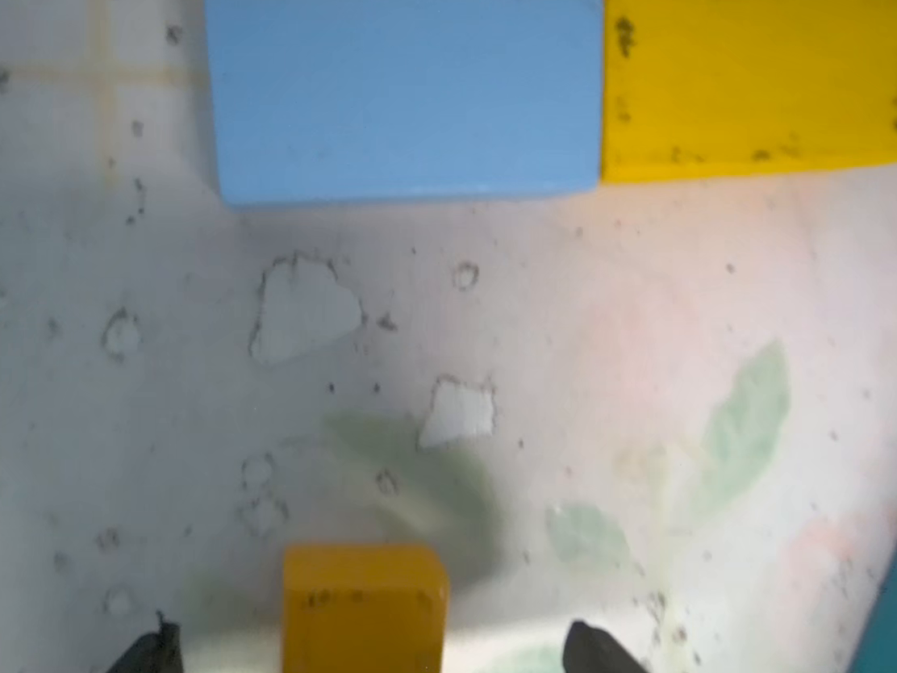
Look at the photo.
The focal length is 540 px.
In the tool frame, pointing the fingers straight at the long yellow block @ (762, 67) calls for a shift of 6.2cm right and 8.4cm up.
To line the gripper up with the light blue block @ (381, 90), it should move 0.1cm right and 8.1cm up.
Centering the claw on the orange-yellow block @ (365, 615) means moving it 0.2cm left and 0.7cm up.
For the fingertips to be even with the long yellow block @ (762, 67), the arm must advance 3.3cm.
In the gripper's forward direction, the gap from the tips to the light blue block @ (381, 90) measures 2.3cm.
